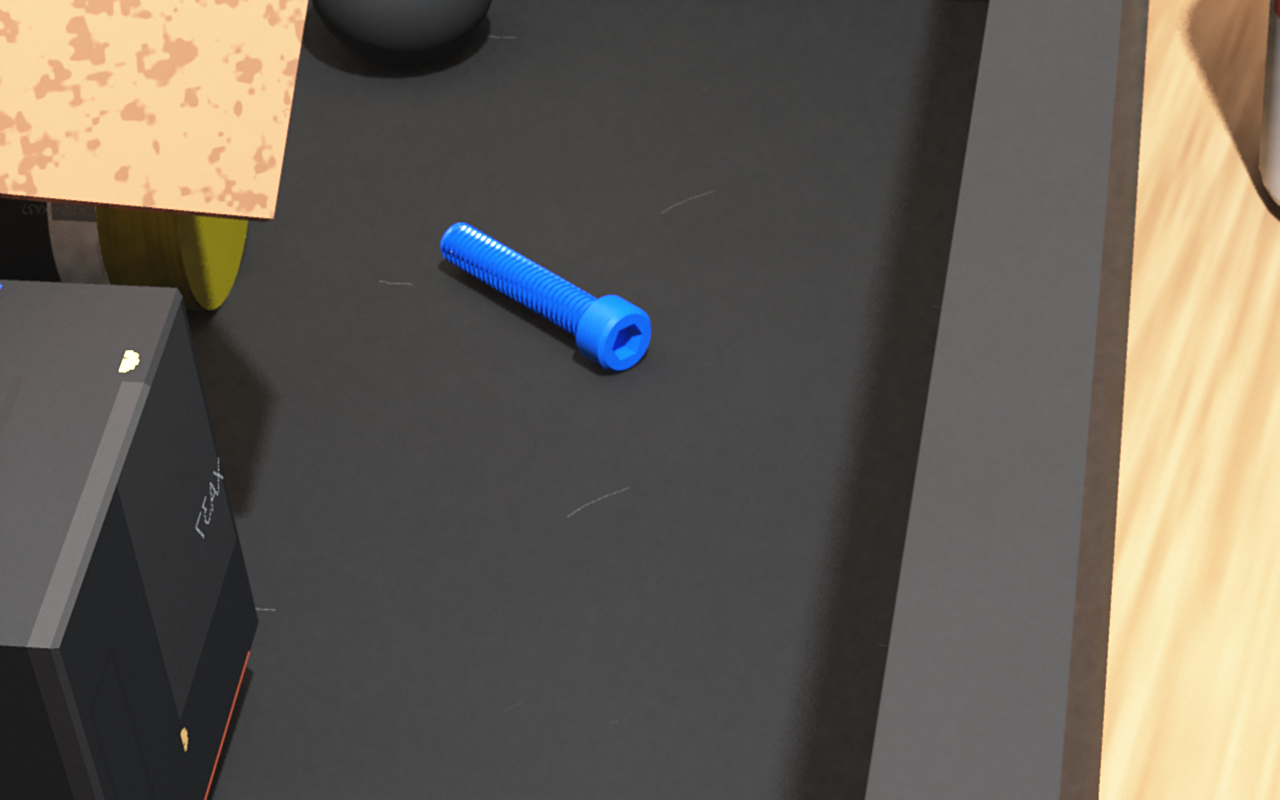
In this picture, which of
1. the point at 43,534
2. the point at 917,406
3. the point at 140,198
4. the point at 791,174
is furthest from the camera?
the point at 791,174

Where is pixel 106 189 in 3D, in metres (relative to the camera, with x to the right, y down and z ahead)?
(-0.075, -0.030, 0.466)

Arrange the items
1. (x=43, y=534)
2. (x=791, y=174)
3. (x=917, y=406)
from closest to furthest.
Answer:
(x=43, y=534) → (x=917, y=406) → (x=791, y=174)

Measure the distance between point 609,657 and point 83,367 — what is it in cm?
11.0

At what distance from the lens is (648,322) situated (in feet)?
1.92

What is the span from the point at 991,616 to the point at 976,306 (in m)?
0.04

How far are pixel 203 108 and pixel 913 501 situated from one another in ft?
0.77

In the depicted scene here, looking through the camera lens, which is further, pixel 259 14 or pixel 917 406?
pixel 917 406

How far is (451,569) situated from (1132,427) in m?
0.12

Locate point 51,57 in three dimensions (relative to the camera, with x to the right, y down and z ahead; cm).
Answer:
(-8.2, -4.7, 45.7)

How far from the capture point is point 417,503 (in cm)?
55.6

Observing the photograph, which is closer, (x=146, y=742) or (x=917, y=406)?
(x=146, y=742)

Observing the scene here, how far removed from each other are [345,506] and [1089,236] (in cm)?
28.4

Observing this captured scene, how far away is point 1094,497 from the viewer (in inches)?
12.17

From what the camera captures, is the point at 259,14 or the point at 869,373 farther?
the point at 869,373

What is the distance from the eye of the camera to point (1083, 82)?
313mm

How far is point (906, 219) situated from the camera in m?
0.63

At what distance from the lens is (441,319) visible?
23.86 inches

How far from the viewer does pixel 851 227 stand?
0.63 metres

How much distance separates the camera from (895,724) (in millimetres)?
231

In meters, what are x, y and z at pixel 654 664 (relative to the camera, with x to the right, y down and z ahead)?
(0.002, 0.041, 0.515)

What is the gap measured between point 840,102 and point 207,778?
0.811 ft

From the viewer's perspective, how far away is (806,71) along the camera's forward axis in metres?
0.69
